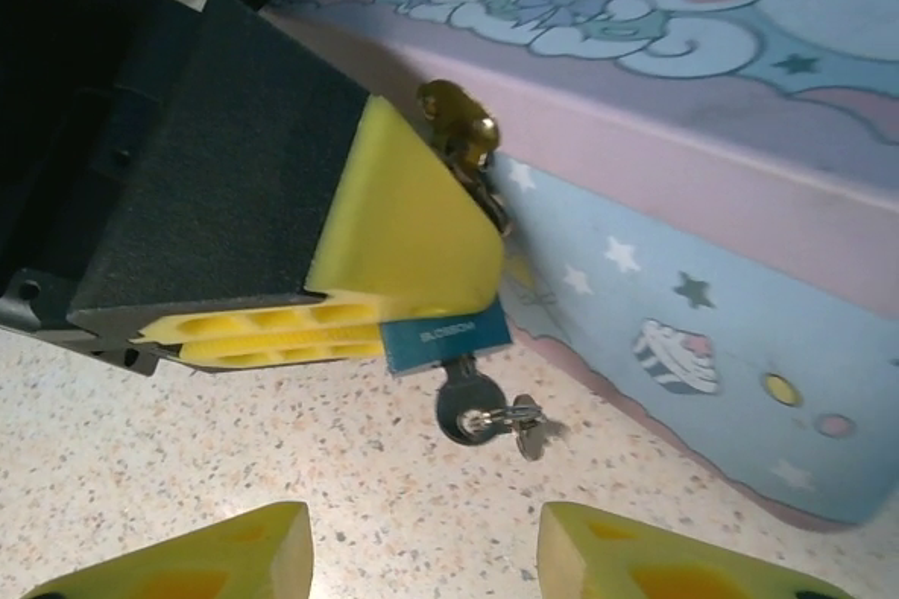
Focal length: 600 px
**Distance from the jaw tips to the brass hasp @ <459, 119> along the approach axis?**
Approximately 5.2 centimeters.

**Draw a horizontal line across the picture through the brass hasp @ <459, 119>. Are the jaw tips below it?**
Yes.

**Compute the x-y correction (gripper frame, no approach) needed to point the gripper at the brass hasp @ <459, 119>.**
0.7 centimeters right, then 5.4 centimeters up.

